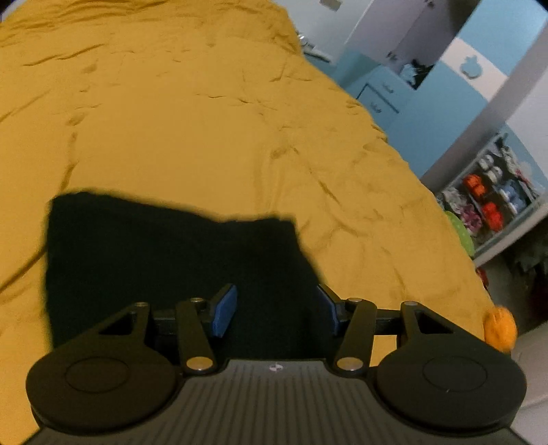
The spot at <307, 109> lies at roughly 55.1 cm from the camera.
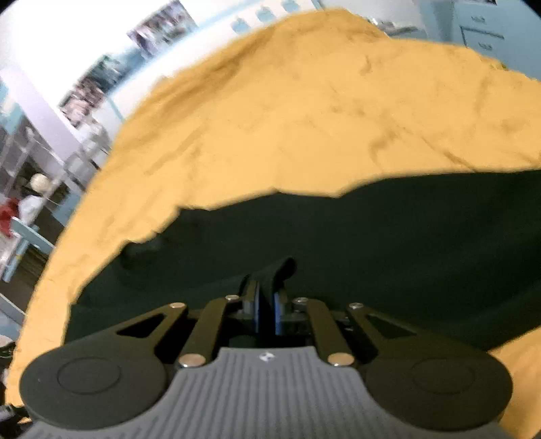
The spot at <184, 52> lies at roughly 131.8 cm from the camera.
